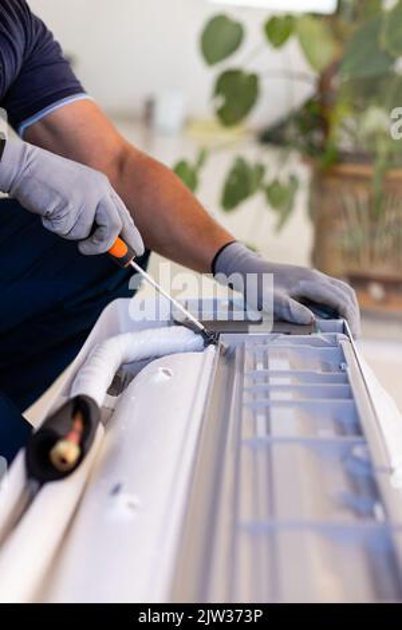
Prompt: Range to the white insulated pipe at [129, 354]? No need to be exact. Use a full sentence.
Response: The depth at the white insulated pipe at [129, 354] is 129 cm.

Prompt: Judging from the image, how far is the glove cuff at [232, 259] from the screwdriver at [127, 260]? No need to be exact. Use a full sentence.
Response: The glove cuff at [232, 259] and the screwdriver at [127, 260] are 27 cm apart.

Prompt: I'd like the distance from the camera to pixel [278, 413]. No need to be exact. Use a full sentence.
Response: In this image, the depth of pixel [278, 413] is roughly 114 cm.

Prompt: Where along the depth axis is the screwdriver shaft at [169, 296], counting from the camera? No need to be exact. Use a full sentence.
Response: From the lens, the screwdriver shaft at [169, 296] is about 139 cm away.

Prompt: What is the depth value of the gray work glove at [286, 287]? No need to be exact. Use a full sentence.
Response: Along the camera's viewing axis, the gray work glove at [286, 287] is 155 cm out.

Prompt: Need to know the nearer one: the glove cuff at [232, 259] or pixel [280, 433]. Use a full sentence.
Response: Comparing the glove cuff at [232, 259] and pixel [280, 433], the smaller distance from the camera belongs to pixel [280, 433].

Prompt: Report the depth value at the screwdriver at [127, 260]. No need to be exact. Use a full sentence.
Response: The depth at the screwdriver at [127, 260] is 139 cm.

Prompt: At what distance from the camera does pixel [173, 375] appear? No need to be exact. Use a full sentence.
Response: In this image, the depth of pixel [173, 375] is roughly 122 cm.

